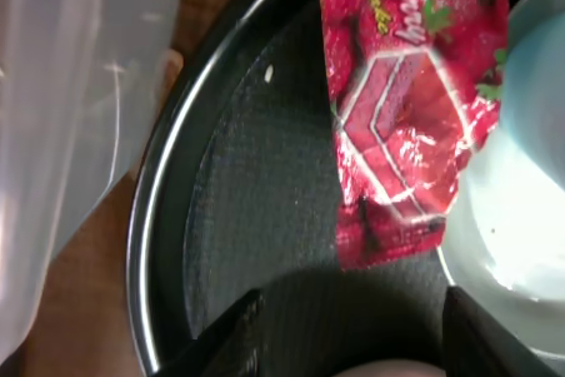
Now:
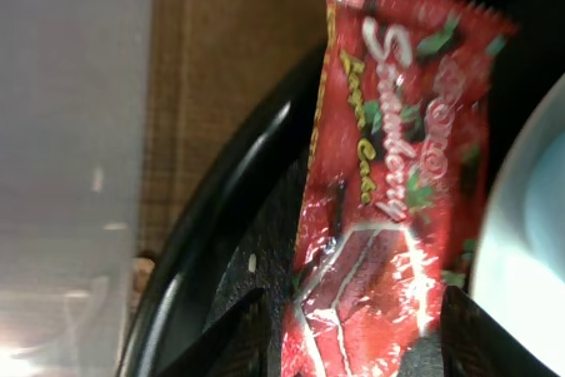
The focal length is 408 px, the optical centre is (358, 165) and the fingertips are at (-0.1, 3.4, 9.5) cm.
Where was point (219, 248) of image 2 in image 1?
[240, 58]
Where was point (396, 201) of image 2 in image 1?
[415, 26]
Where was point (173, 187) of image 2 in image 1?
out of view
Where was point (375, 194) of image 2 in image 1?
[393, 24]
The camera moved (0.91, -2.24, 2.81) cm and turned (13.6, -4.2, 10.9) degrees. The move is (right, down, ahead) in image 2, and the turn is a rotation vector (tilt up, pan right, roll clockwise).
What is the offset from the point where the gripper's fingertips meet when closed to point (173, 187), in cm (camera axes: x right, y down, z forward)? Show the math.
Match in image 1: out of view, so can't triangulate
Depth by eye ≈ 12.8 cm
Right of the camera = (x - centre x) · depth / focal length = (173 - 358) · 12.8 / 408 = -5.8 cm
Down from the camera = (y - centre y) · depth / focal length = (187 - 165) · 12.8 / 408 = 0.7 cm
Offset = (right, down, depth) - fingertips = (-5.8, 0.7, 12.8) - (-0.1, 3.4, 9.5) = (-5.7, -2.7, 3.3) cm
Between the fingers? no
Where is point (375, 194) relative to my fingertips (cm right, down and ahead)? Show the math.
Match in image 1: (393, 24)
Lens distortion: small
Corrected for the turn = (393, 24) rotated by (-13.6, 4.2, -10.9) degrees = (403, 118)
Disparity in y = 118 - 194 = -76 px
Pixels from centre = 118 - 165 = -47 px
Depth = (focal length · move down - pixels from centre · move ahead) / disparity = (408 · (-2.24) - (-47) · 2.81) / (-76) = (-913.92 - (-132.07)) / (-76) = -781.85 / (-76) = 10.3 cm
Right of the camera = (x - centre x) · depth / focal length = (375 - 358) · 10.3 / 408 = 0.4 cm
Down from the camera = (y - centre y) · depth / focal length = (194 - 165) · 10.3 / 408 = 0.7 cm
Offset = (right, down, depth) - fingertips = (0.4, 0.7, 10.3) - (-0.1, 3.4, 9.5) = (0.5, -2.7, 0.8) cm
Between the fingers? no
